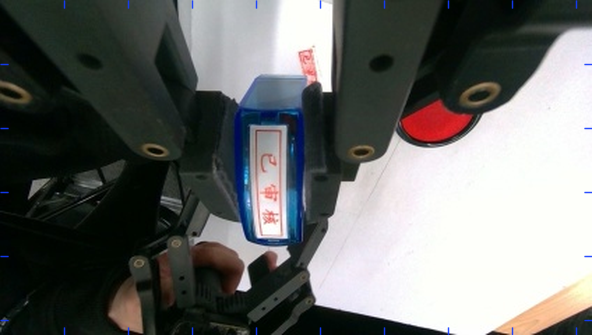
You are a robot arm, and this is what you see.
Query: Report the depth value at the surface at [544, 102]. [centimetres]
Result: approximately 23.6 centimeters
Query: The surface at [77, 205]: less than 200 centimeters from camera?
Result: yes
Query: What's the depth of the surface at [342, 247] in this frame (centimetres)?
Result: approximately 39.4 centimeters
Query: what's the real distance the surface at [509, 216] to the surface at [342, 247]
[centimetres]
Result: approximately 19.1 centimeters
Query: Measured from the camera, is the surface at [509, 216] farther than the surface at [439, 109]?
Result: yes
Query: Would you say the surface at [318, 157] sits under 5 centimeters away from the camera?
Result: no
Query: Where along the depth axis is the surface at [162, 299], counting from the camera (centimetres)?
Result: approximately 19.3 centimeters
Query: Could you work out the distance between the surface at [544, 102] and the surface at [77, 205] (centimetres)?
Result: approximately 88.7 centimeters
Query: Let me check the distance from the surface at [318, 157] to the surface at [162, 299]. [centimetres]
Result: approximately 16.8 centimeters
